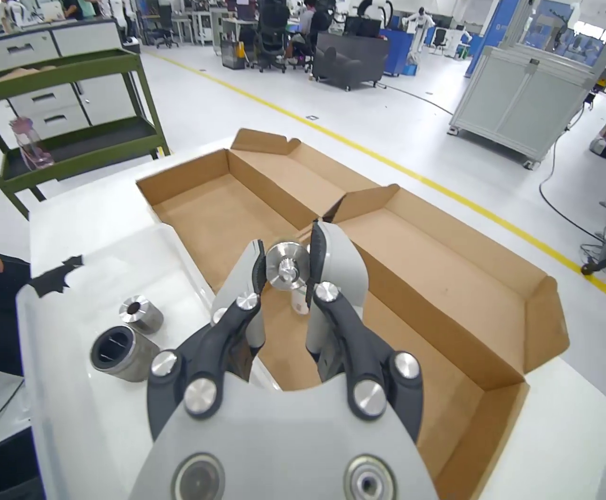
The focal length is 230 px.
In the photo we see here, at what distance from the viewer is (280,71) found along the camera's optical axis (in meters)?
3.564

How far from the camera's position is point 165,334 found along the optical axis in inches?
12.62

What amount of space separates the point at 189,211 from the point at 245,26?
14.450 ft

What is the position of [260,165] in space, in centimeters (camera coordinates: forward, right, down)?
(50.1, -7.3, -16.4)

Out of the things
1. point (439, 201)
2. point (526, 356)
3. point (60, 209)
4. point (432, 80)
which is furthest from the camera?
point (432, 80)

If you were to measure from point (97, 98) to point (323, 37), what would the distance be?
9.043 feet

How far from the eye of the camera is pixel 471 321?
277 millimetres

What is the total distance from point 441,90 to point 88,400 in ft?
14.909

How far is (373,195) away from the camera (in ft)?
1.418

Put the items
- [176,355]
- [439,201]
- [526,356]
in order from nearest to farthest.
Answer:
[176,355]
[526,356]
[439,201]

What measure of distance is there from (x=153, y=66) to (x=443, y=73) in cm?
513.1

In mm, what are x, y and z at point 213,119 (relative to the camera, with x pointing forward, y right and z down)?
(2192, -779, -1177)

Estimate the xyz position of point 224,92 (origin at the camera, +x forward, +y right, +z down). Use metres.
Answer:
(2.745, -0.841, -1.817)

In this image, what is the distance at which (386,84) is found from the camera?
3251mm

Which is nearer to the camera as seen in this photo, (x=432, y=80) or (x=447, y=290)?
(x=447, y=290)

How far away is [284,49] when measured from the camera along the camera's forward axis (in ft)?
11.726

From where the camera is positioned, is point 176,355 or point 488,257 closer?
point 176,355

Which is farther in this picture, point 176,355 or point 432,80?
point 432,80

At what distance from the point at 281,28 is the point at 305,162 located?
4.091m

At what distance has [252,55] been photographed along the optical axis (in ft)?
11.842

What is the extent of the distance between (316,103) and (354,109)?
44.3 cm

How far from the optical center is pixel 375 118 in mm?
2358

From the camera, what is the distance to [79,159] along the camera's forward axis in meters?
0.889
